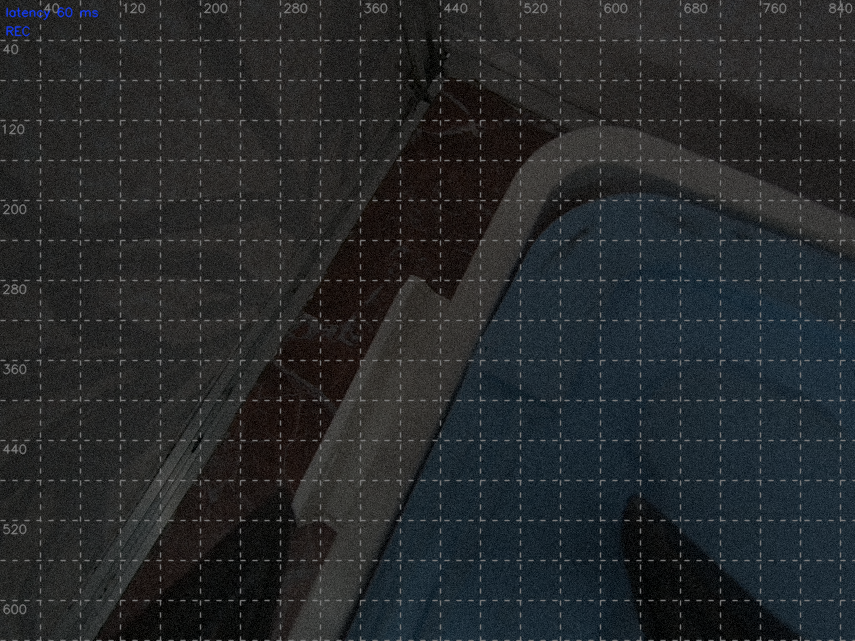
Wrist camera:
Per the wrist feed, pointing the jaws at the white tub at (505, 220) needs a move up.
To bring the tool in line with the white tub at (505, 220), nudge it right.
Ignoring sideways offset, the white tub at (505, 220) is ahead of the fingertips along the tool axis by 6.9 centimeters.
